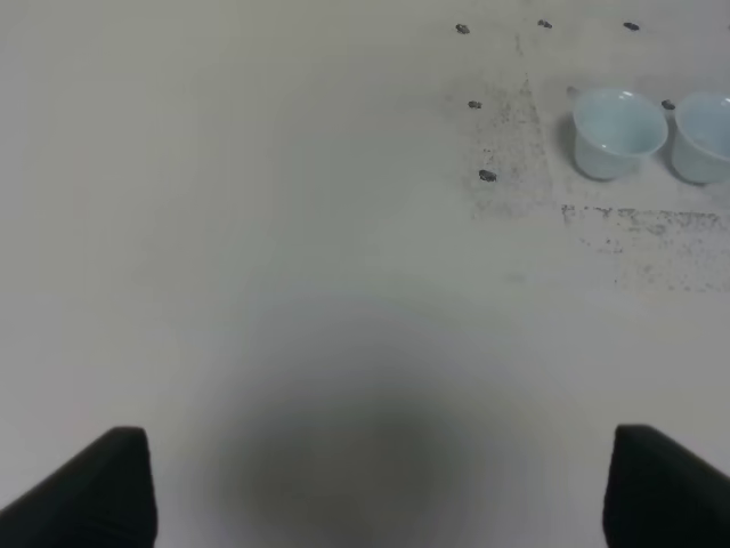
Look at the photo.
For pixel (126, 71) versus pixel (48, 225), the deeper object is pixel (126, 71).
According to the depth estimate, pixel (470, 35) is 54.7 centimetres from the camera.
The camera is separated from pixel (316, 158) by 46.4 centimetres.
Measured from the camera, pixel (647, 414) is 37.7 centimetres away.
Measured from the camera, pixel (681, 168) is 47.8 centimetres away.
